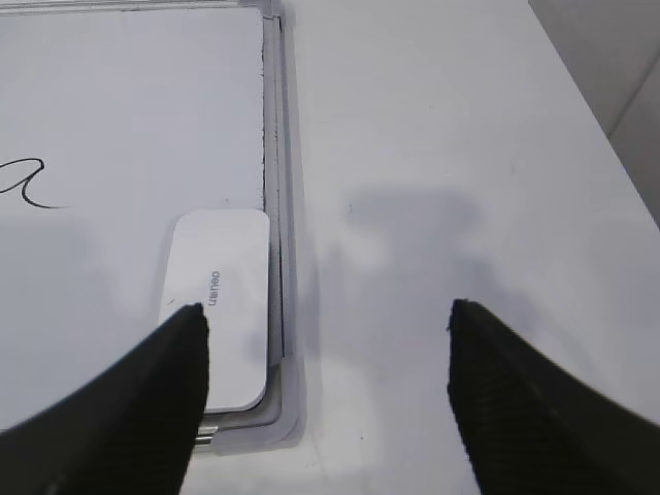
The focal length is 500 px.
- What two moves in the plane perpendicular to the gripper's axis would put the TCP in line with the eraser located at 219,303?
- Left by 0.059 m; down by 0.085 m
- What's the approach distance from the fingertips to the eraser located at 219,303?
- 0.147 m
